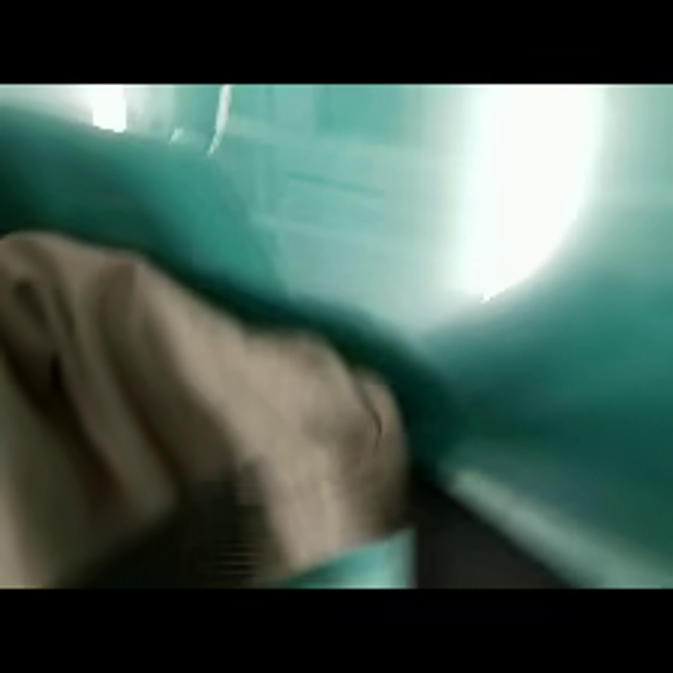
Tell me if the point at (506,560) is beyond 8 inches from the camera.
=> no
